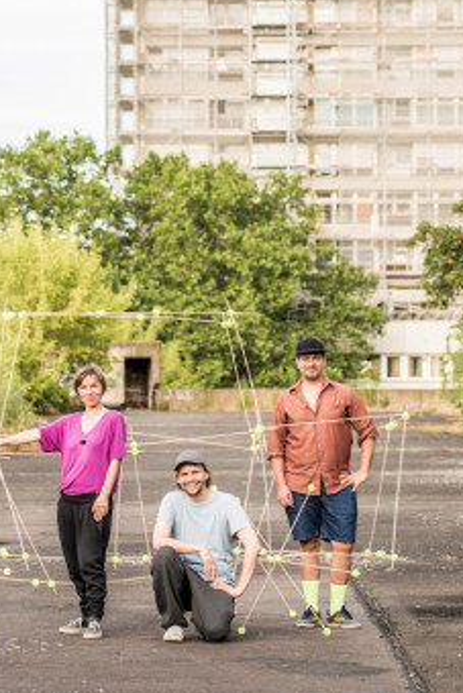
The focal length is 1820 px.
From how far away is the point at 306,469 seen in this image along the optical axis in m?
11.6

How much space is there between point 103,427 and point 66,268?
1852 inches

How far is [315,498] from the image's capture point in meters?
11.6

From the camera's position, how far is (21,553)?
16456mm

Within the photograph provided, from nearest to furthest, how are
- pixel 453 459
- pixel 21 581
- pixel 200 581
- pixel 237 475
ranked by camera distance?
pixel 200 581, pixel 21 581, pixel 237 475, pixel 453 459

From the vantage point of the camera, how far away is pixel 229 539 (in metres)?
11.2

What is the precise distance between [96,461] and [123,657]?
1376 mm

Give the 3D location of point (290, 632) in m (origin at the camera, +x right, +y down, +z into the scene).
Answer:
(0.37, 1.80, 11.57)

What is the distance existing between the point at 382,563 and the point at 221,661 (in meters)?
5.87

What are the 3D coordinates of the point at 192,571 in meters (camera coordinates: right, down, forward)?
(-0.24, 1.36, 11.05)

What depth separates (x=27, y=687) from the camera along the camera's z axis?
9.39 metres

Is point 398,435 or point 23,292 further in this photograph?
point 23,292

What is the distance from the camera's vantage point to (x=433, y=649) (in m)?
10.6

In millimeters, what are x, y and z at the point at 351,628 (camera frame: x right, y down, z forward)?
(759, 1785, 11629)

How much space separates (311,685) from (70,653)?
6.04 ft

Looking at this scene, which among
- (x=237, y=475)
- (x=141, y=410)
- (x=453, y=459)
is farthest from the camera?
(x=141, y=410)

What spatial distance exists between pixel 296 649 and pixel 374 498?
1328 cm

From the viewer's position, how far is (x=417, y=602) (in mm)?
13139

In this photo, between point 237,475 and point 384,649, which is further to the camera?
point 237,475

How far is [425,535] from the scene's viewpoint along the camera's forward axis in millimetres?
18638

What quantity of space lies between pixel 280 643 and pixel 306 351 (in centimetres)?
185

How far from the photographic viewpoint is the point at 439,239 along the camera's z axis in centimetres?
4794

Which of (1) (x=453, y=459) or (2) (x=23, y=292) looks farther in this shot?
(2) (x=23, y=292)
